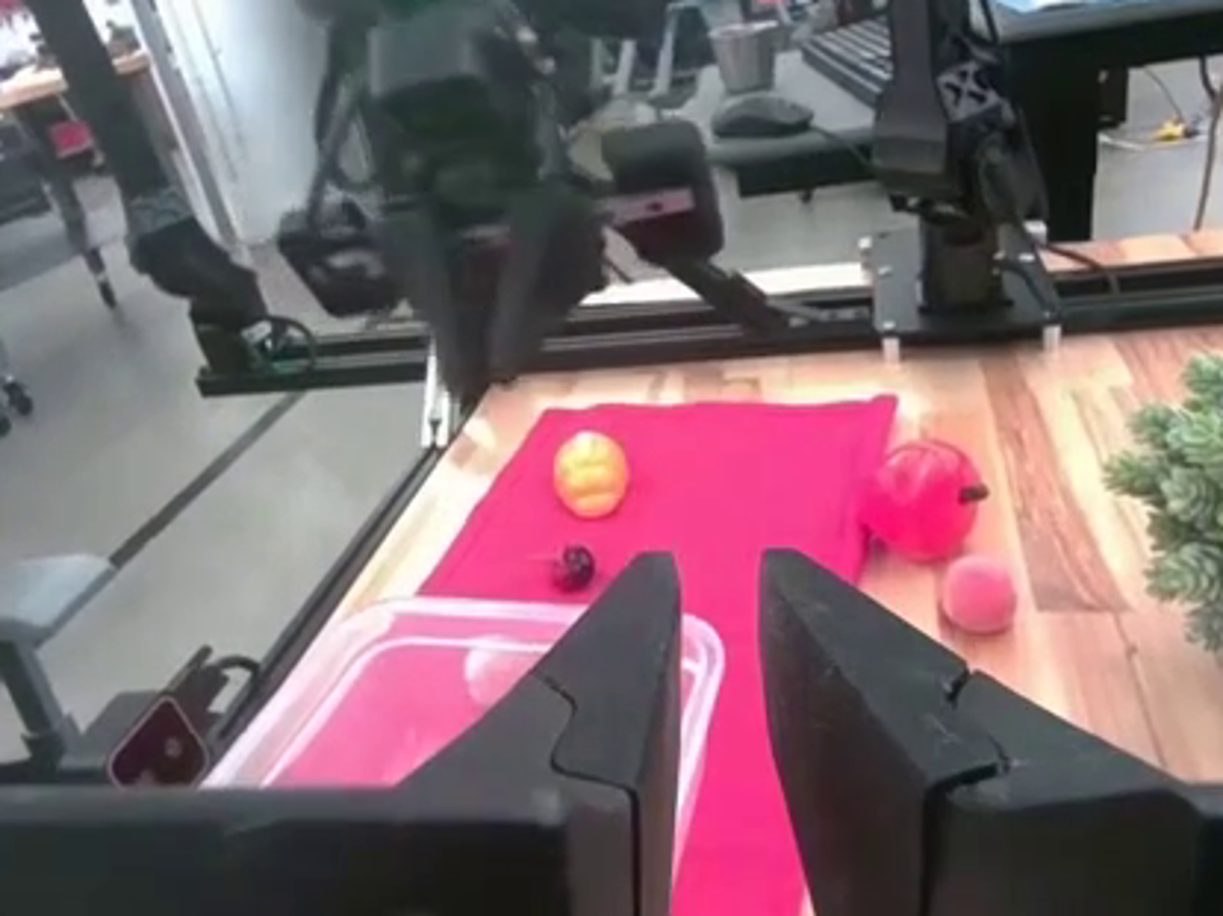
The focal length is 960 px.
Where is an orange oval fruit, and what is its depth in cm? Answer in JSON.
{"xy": [587, 463], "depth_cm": 56.0}
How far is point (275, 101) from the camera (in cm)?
397.1
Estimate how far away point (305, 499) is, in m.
2.352
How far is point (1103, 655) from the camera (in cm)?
40.4
